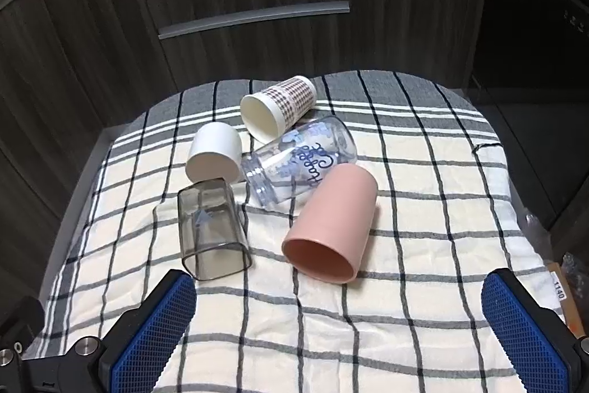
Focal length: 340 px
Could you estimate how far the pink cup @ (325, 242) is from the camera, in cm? approx. 28.2 centimetres
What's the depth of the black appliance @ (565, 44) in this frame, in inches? approx. 22.0 inches
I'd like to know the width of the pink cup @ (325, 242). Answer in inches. approx. 2.6 inches
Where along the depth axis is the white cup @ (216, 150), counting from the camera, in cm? approx. 37.1 centimetres
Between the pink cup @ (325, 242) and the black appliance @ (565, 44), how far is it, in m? approx. 0.634 metres
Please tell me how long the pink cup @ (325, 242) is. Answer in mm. approx. 122 millimetres
